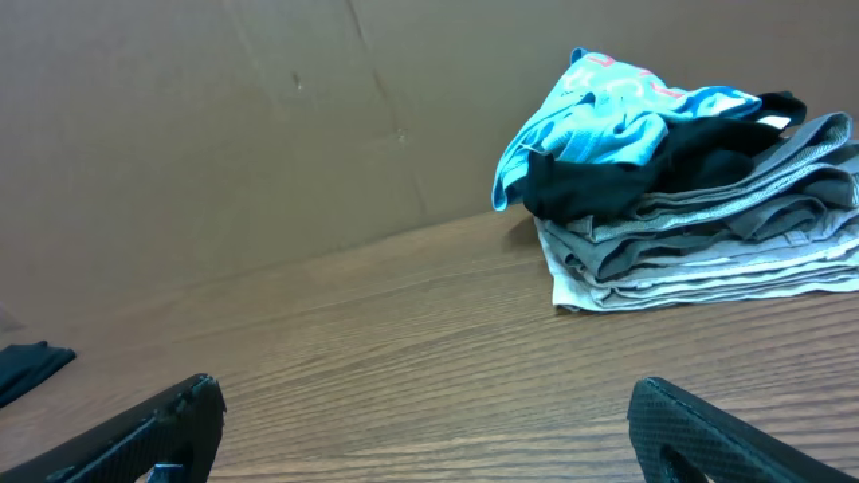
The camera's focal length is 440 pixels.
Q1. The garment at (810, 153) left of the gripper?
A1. no

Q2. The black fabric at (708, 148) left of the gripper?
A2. no

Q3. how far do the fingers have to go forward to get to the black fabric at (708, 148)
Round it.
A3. The black fabric at (708, 148) is 27 cm ahead.

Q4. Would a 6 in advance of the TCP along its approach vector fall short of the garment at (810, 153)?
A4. yes

